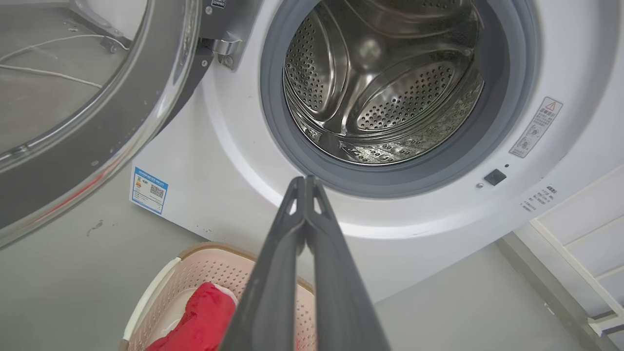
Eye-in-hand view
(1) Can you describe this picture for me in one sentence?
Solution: A front-loading washing machine stands with its door open and its drum empty, with a laundry basket holding some cloth on the floor in front of it and my gripper in the foreground.
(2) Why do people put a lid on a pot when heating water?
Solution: A lid keeps the heat in, so the water boils faster.
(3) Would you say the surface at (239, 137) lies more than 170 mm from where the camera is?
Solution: Yes
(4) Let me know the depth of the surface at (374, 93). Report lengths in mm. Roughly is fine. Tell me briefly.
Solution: Roughly 692 mm.
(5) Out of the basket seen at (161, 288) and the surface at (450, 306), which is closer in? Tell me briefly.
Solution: The basket seen at (161, 288), by the look of it.
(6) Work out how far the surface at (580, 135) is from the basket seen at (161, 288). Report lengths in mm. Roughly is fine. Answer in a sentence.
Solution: They're about 588 mm apart.
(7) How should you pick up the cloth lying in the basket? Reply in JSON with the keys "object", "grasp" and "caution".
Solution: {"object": "cloth in the basket", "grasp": "pinch a raised fold from above and lift slowly", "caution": "avoid catching the basket rim with the fingers"}
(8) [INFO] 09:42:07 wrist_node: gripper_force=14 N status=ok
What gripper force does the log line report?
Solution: 14 N
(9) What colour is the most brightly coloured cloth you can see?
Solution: It is red.
